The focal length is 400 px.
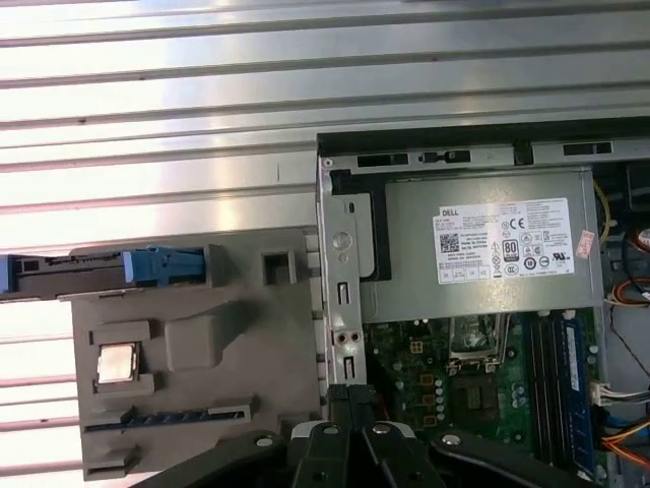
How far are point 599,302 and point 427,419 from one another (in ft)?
0.623

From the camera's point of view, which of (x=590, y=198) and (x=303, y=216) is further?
(x=303, y=216)

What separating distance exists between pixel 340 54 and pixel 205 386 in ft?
1.103

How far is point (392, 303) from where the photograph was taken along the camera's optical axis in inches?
8.64

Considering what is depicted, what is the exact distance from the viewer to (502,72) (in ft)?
1.278

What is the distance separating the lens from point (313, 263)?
14.82 inches

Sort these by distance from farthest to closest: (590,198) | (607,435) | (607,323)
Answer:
(607,323)
(607,435)
(590,198)

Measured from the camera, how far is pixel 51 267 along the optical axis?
22.0 centimetres

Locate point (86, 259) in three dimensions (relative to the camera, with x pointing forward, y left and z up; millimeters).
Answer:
(222, 131, -6)

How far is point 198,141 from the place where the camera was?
1.250ft

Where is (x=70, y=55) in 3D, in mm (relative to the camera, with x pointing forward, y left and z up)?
(382, 242, 185)

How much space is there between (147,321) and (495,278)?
0.937ft

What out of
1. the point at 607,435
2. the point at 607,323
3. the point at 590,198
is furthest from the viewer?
the point at 607,323

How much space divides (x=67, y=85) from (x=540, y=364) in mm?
510

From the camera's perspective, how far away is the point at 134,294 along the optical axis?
36.4cm

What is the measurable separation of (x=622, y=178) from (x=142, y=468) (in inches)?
16.98

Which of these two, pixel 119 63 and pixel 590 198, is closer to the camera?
pixel 590 198

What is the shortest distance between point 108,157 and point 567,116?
444mm

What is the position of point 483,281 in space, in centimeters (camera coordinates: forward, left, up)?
(22.1, -8.9, -1.8)

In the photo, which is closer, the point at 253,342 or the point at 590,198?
the point at 590,198

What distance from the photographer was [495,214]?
0.222m

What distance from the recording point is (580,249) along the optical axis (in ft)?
0.731

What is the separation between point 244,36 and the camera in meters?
0.386
